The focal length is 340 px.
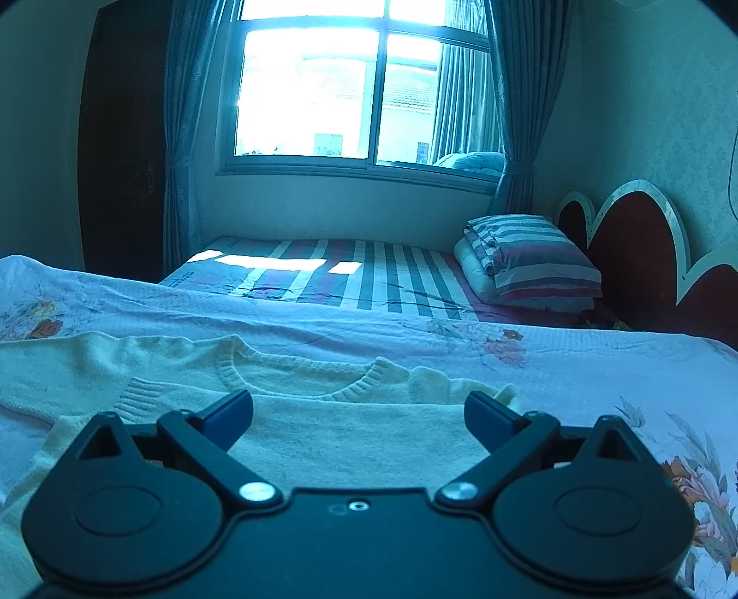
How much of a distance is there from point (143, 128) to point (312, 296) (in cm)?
163.1

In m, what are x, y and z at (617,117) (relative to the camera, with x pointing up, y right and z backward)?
(1.011, 1.319, -1.179)

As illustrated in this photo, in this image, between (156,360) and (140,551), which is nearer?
(140,551)

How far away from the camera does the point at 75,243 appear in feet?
6.12

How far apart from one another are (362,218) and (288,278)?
0.72 meters

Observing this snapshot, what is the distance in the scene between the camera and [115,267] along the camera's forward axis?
195.9 centimetres

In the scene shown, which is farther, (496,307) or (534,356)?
(496,307)

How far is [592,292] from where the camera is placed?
45.26 inches

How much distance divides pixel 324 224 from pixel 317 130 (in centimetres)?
59.2

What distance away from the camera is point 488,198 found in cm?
180.6

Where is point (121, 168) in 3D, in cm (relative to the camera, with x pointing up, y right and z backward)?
(93.9, -154.5, -168.1)

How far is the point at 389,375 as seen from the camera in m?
0.33

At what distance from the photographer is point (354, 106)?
5.754ft

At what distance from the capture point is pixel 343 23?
144.3 cm

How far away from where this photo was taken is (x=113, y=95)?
1457 millimetres

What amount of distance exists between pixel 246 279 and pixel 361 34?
156.8 cm

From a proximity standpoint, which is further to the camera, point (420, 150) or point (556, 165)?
point (420, 150)

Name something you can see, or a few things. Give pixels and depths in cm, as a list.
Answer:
- headboard (645, 258): 101.8 cm
